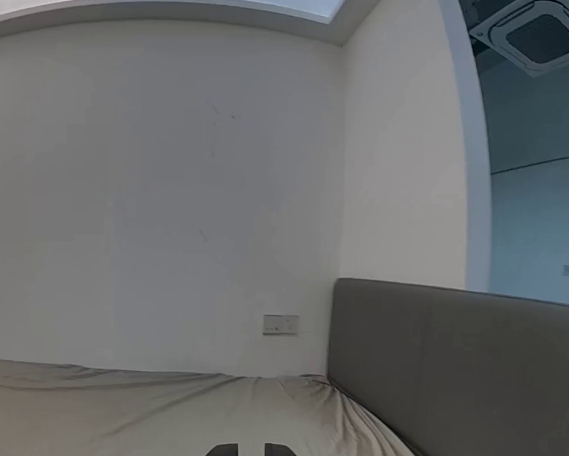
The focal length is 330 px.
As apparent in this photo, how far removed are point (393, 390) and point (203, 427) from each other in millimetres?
641

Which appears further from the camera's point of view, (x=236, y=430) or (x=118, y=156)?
(x=118, y=156)

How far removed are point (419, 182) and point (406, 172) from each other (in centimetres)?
9.6

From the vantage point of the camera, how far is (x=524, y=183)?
276.3 centimetres

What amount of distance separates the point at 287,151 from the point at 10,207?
1404 millimetres

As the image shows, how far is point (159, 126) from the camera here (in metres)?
1.487

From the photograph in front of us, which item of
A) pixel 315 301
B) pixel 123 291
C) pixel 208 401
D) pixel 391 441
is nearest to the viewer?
pixel 391 441

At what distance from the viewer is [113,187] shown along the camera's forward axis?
1.395m

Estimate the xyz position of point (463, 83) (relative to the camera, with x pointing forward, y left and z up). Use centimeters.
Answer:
(94.1, -58.1, 50.3)

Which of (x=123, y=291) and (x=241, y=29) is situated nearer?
(x=123, y=291)

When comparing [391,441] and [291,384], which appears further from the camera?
[291,384]

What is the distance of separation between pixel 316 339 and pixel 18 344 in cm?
150.3

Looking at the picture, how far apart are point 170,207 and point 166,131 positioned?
1.242 feet

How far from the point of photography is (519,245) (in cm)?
275.0

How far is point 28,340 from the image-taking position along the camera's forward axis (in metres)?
1.182

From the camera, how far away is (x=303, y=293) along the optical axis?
156.3 cm

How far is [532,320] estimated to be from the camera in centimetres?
54.5

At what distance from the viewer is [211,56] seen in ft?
5.242

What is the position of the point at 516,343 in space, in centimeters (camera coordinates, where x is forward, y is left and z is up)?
(56.8, -50.8, -21.2)

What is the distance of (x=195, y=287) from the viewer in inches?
56.48

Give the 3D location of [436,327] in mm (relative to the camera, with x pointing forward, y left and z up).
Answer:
(832, -432, -256)

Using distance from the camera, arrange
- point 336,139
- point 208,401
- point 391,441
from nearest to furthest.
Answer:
point 391,441, point 208,401, point 336,139

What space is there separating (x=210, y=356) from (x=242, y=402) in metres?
0.358
